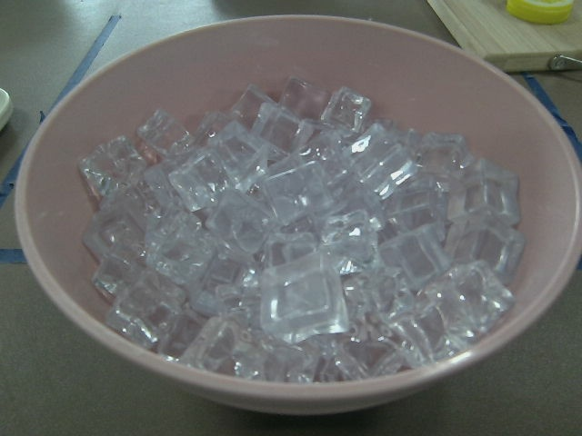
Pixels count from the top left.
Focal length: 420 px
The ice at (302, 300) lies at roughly 14.5 centimeters from the camera.
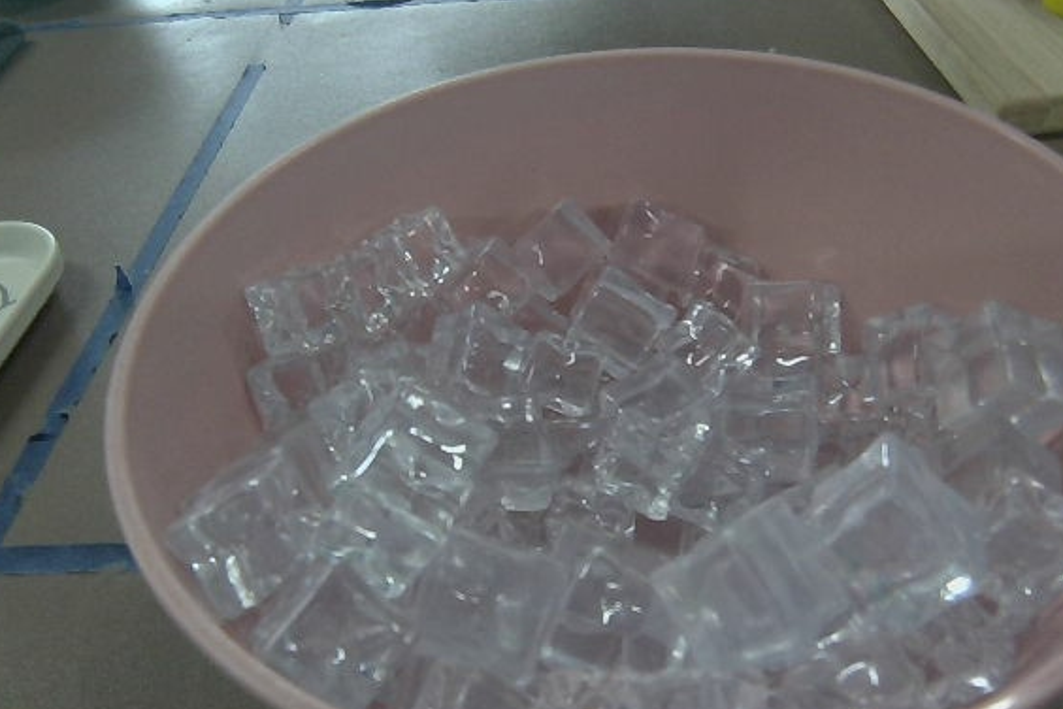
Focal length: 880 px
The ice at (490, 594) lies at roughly 15.4 centimeters from the camera.
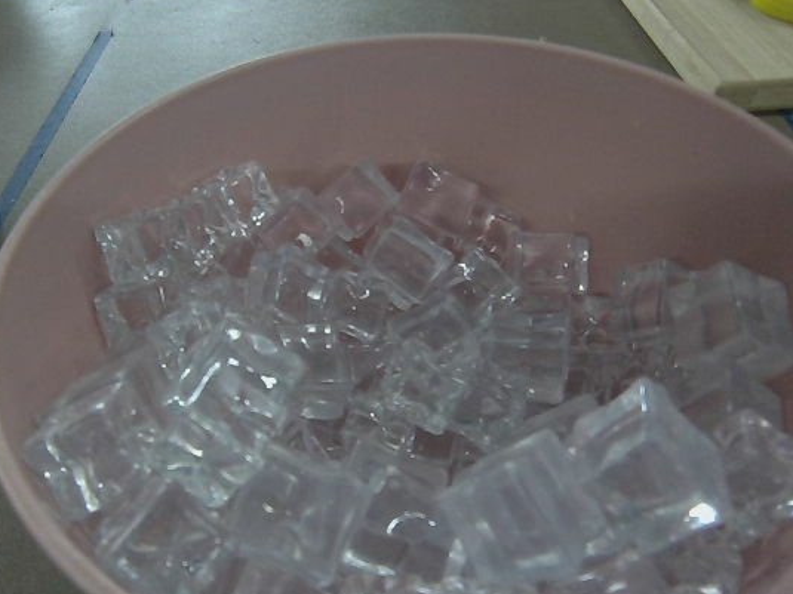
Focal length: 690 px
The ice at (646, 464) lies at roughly 13.7 centimeters from the camera.
